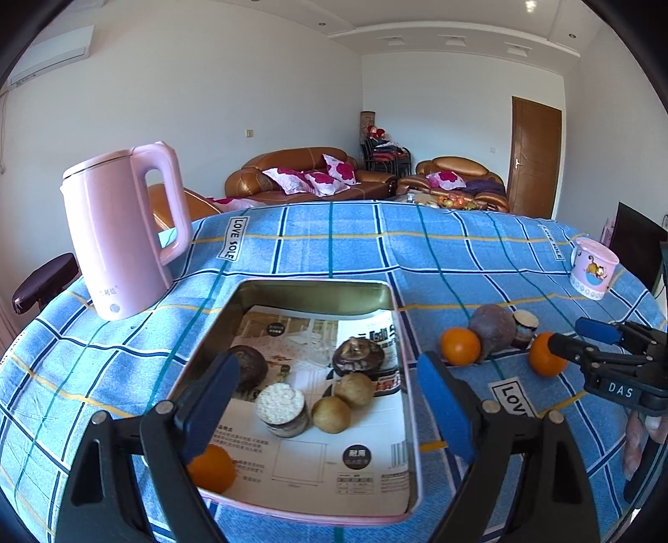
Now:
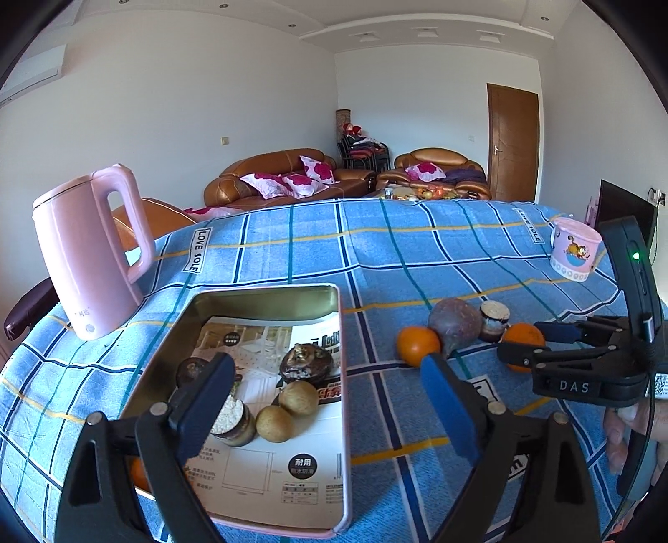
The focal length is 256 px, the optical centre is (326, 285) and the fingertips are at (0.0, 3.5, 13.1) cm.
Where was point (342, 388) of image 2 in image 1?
[399, 381]
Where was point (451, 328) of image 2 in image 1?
[491, 331]
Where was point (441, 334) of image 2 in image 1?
[482, 337]
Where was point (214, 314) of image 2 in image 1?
[256, 303]
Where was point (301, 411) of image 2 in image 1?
[359, 402]
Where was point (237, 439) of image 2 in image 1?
[293, 429]
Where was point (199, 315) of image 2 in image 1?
[242, 302]
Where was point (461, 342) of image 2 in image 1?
[498, 345]
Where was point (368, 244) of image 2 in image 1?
[406, 247]
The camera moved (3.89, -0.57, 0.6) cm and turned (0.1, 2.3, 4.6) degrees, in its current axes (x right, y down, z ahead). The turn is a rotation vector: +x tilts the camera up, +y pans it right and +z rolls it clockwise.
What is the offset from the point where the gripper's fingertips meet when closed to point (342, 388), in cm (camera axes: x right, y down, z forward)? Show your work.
In image 1: (399, 381)
Lens distortion: too large to triangulate
Depth ≈ 13.8 cm
Right of the camera ≈ 0.9 cm
Down from the camera ≈ 5.9 cm
Offset = (right, down, depth) - fingertips = (0.9, 5.9, 13.8) - (0.0, 3.5, 13.1) = (0.9, 2.4, 0.7) cm
Between the fingers? no
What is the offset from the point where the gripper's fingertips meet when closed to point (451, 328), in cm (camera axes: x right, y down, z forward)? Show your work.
In image 1: (491, 331)
Lens distortion: too large to triangulate
Depth ≈ 19.0 cm
Right of the camera ≈ 10.3 cm
Down from the camera ≈ 3.5 cm
Offset = (right, down, depth) - fingertips = (10.3, 3.5, 19.0) - (0.0, 3.5, 13.1) = (10.3, 0.0, 5.9) cm
Between the fingers? no
